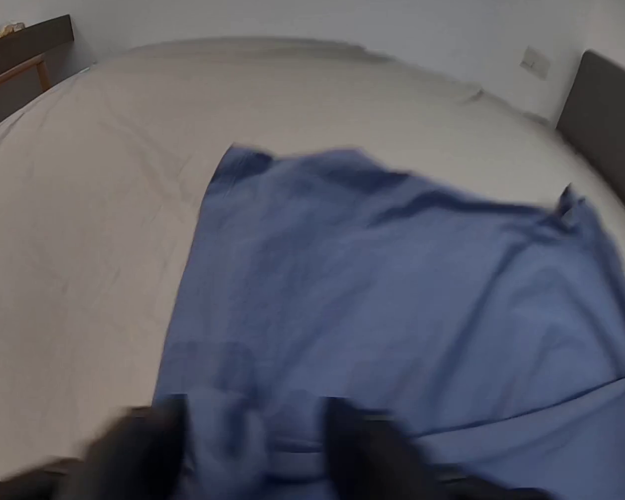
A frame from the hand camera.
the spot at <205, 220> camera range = 21 centimeters
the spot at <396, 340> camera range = 18 centimeters
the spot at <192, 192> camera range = 23 centimeters
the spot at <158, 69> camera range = 52 centimeters
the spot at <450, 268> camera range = 22 centimeters
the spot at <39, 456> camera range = 7 centimeters
